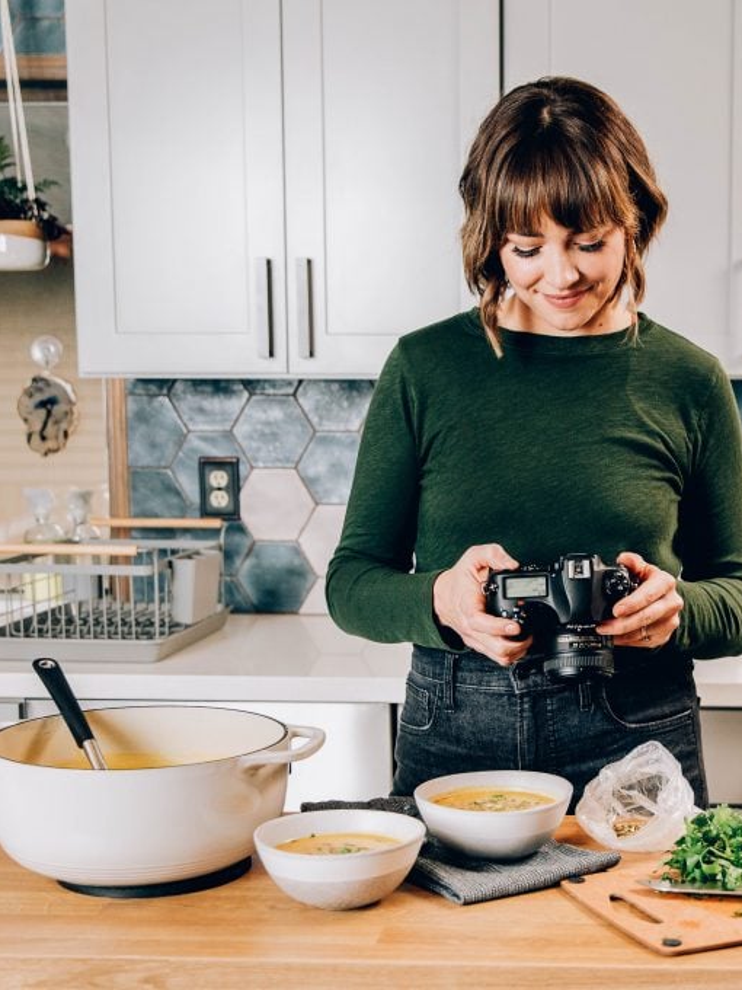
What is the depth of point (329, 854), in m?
1.088
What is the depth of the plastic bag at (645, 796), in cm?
130.0
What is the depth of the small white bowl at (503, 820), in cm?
118.7
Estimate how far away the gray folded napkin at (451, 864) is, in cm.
117.3
